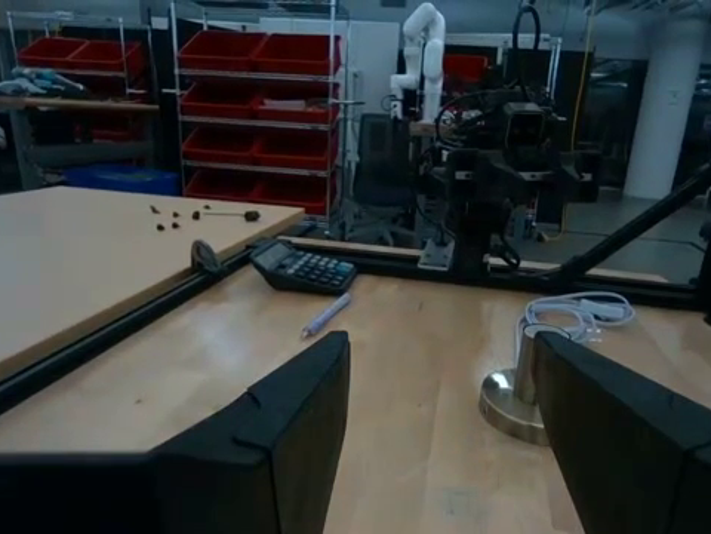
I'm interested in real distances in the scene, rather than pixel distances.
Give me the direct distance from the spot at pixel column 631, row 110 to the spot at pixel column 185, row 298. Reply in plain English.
Between the spot at pixel column 631, row 110 and the spot at pixel column 185, row 298, the distance is 16.1 feet.
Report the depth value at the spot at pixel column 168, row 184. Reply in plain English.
The spot at pixel column 168, row 184 is at a depth of 10.2 feet.
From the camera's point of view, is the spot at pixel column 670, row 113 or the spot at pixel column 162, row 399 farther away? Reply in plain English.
Of the spot at pixel column 162, row 399 and the spot at pixel column 670, row 113, the one with the larger depth is the spot at pixel column 670, row 113.
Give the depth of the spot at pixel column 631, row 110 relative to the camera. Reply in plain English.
Relative to the camera, the spot at pixel column 631, row 110 sits at a depth of 14.2 feet.
